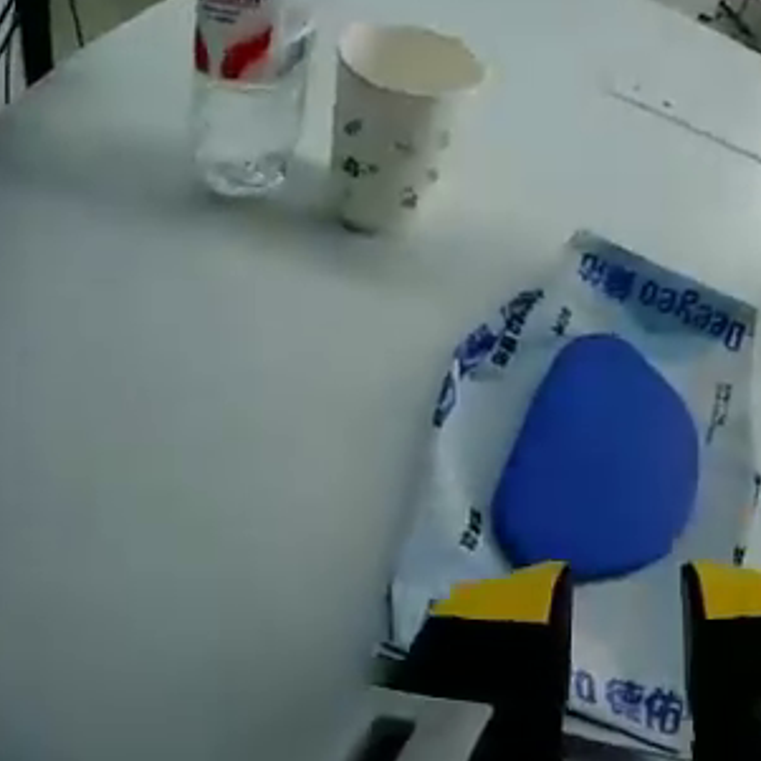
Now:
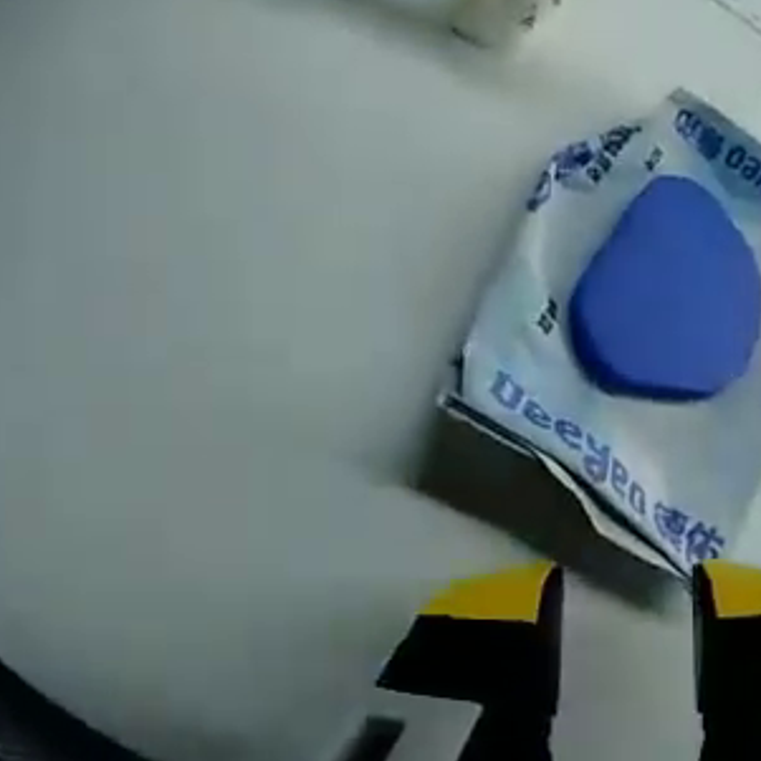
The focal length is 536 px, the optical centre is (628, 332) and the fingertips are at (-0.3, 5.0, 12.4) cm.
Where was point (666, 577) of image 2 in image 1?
[633, 752]
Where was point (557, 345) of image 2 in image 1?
[485, 557]
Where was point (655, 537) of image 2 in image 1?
[610, 718]
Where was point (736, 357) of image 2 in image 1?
[676, 514]
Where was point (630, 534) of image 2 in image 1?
[585, 723]
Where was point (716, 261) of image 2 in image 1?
[641, 414]
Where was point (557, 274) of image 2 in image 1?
[476, 480]
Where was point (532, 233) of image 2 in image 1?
[442, 449]
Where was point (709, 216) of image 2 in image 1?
[627, 367]
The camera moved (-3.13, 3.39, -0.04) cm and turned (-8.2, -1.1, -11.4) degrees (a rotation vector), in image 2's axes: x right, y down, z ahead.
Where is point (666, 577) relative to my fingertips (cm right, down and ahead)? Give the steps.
In image 1: (633, 752)
Lens distortion: too large to triangulate
Estimated depth ≈ 15.5 cm
Right of the camera ≈ 1.2 cm
Down from the camera ≈ 7.7 cm
From the fingertips = (right, down, depth) - fingertips = (1.2, 7.7, 15.5) - (-0.3, 5.0, 12.4) = (1.5, 2.7, 3.1) cm
Would closing now pinch that exact spot? no
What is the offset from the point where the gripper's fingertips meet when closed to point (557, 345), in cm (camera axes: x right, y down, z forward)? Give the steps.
In image 1: (485, 557)
Lens distortion: too large to triangulate
Estimated depth ≈ 16.0 cm
Right of the camera = (x - centre x) * depth / focal length = (557 - 628) * 16.0 / 536 = -2.1 cm
Down from the camera = (y - centre y) * depth / focal length = (345 - 332) * 16.0 / 536 = 0.4 cm
From the fingertips = (right, down, depth) - fingertips = (-2.1, 0.4, 16.0) - (-0.3, 5.0, 12.4) = (-1.8, -4.6, 3.6) cm
Would closing now pinch that exact spot? no
